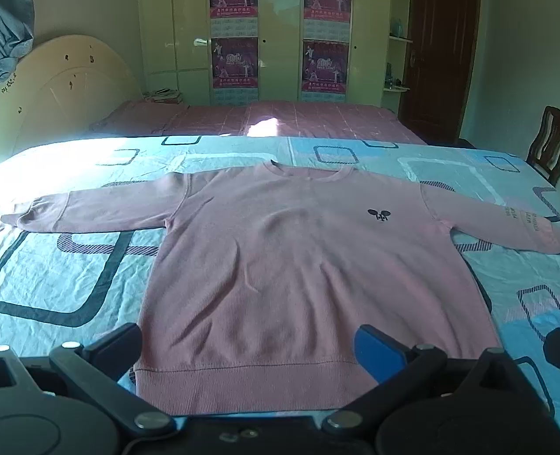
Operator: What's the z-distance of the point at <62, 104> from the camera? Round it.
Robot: About 133 centimeters from the camera.
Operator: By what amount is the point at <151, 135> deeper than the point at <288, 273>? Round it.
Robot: Estimated 124 centimeters.
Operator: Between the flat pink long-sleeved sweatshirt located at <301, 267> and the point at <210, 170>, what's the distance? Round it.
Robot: About 37 centimeters, straight-line.
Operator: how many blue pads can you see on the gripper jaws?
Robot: just one
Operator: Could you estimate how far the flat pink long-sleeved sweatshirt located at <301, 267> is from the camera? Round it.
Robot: Roughly 46 centimeters.
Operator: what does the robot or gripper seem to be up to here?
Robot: it looks like it's about to fold the laid-out top, or has just spread it flat.
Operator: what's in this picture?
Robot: a pink long-sleeved top is spread out on a light blue patterned sheet, with dark gripper parts in front and a dark wooden door and posters in the background.
